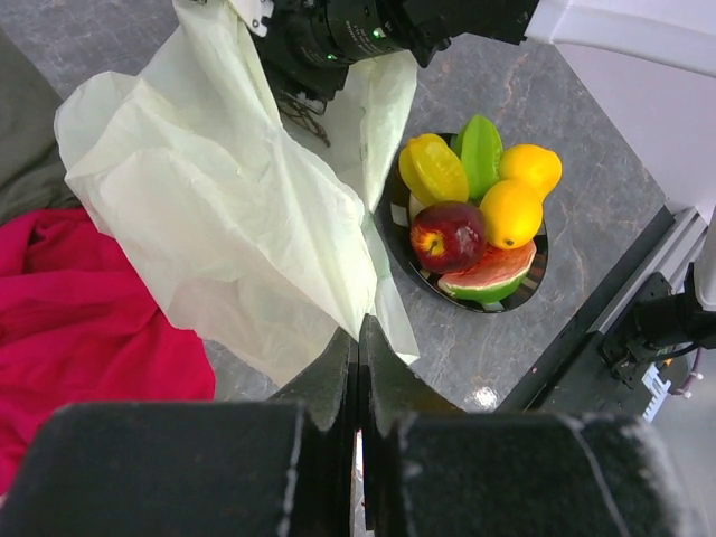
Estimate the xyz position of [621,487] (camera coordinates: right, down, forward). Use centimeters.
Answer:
(1.8, 1.5, 3.1)

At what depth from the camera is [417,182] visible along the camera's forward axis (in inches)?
18.22

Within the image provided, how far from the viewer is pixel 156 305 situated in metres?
0.342

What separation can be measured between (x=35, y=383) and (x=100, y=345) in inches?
1.74

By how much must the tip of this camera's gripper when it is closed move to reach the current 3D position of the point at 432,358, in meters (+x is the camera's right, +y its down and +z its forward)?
(0.072, 0.073, 0.307)

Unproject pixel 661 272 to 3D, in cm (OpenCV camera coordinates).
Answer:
(45.4, 0.3, 66.2)

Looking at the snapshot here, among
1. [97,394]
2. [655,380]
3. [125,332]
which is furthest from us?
[655,380]

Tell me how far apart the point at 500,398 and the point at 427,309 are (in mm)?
127

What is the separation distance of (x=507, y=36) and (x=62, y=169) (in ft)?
1.118

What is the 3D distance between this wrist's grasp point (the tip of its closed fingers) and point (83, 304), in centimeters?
25.5

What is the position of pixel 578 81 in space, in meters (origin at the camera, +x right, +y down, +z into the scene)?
(0.366, -0.323, 0.740)

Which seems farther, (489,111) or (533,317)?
(489,111)

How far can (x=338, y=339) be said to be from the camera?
4.75 inches

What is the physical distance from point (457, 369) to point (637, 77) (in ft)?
1.951

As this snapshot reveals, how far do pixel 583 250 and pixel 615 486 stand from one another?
646 mm

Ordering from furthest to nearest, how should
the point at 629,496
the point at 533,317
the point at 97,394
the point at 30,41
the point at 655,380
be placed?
the point at 655,380 → the point at 533,317 → the point at 30,41 → the point at 97,394 → the point at 629,496

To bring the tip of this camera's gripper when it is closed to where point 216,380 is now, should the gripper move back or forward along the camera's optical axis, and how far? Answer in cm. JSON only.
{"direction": "forward", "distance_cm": 21.7}

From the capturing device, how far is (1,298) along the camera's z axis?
278 millimetres

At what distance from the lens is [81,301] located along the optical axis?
306 mm

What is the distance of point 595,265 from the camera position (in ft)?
1.996

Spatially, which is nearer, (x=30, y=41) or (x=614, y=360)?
(x=30, y=41)

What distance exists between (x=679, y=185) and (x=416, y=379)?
0.871 m

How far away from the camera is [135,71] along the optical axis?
16.62 inches

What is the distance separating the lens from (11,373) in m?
0.290

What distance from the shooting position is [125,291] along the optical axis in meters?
0.326

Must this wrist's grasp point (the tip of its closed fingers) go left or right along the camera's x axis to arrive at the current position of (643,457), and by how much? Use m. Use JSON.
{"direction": "right", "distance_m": 0.022}

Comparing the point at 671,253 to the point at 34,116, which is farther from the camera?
the point at 671,253
